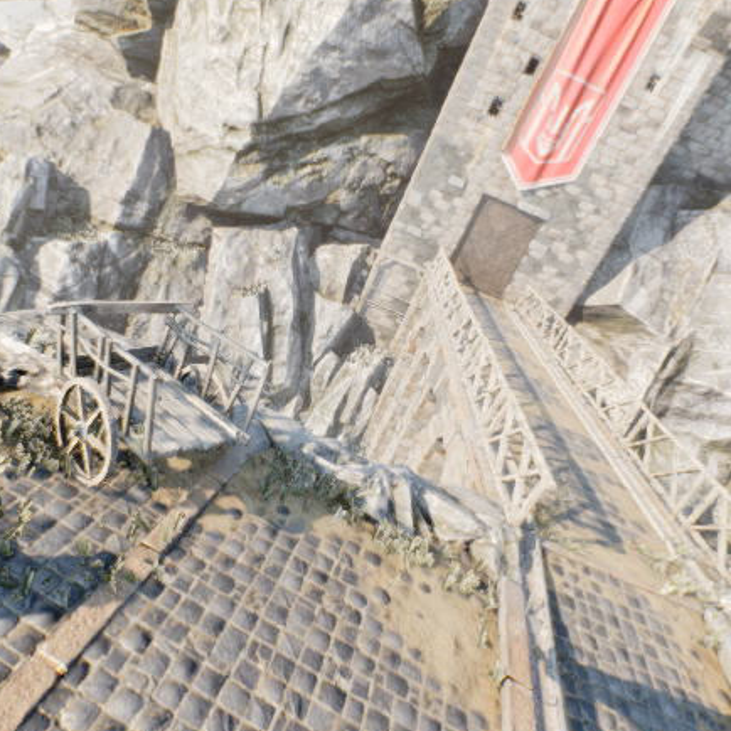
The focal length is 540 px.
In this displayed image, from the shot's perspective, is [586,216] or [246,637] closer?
[246,637]

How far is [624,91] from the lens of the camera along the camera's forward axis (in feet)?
73.2

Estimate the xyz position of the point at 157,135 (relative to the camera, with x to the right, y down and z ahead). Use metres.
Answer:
(-9.78, -10.76, 24.09)

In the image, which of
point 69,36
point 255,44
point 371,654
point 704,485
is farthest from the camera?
point 69,36

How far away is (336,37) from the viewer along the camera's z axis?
854 inches

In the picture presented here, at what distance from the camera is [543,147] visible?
75.6 feet

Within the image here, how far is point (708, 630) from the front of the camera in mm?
8722

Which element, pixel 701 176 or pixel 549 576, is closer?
pixel 549 576

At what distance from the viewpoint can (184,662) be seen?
4.67 meters

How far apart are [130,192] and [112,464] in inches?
841

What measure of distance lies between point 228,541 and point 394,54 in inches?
899

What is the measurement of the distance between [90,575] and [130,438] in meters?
1.34

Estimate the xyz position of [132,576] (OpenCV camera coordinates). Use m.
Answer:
(-2.23, 2.01, 4.97)

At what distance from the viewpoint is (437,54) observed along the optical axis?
23.4 m

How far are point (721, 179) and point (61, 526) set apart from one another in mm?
30424

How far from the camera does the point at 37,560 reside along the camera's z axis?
4.84 meters

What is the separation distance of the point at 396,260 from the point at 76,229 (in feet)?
47.0

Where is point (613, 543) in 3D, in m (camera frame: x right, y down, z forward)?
(4.19, 3.03, 9.78)

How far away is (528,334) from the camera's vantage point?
2155 centimetres

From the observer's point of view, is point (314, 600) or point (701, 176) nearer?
point (314, 600)

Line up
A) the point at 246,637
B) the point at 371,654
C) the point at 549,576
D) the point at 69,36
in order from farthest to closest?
1. the point at 69,36
2. the point at 549,576
3. the point at 371,654
4. the point at 246,637

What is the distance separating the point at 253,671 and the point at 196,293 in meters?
21.4

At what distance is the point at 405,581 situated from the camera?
22.3 feet
